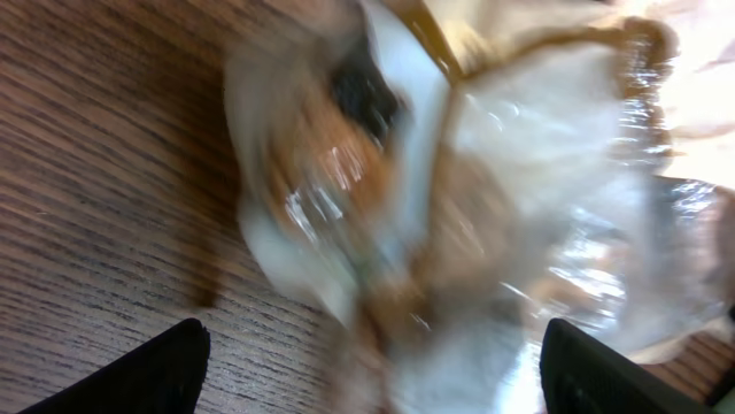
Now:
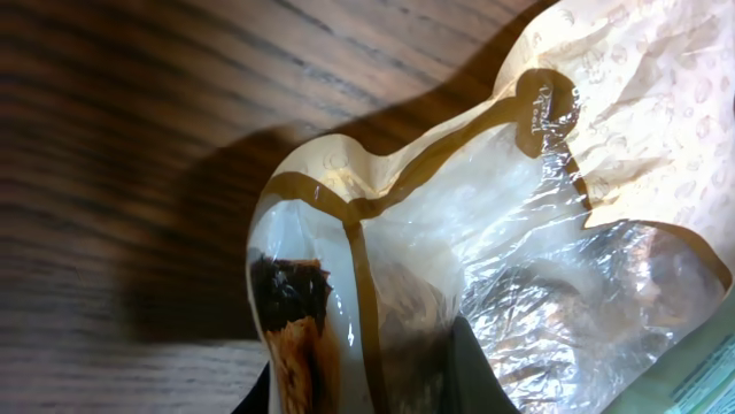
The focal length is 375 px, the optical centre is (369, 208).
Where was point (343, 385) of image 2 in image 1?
on the gripper
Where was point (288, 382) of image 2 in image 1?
on the gripper
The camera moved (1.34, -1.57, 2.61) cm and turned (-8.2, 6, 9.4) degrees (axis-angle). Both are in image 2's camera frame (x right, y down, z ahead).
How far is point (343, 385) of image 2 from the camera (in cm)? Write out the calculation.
In image 1: it moves with the camera, so can't triangulate
Depth ≈ 7.0 cm
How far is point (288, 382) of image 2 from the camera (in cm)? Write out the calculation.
In image 1: it moves with the camera, so can't triangulate
Depth ≈ 6.8 cm
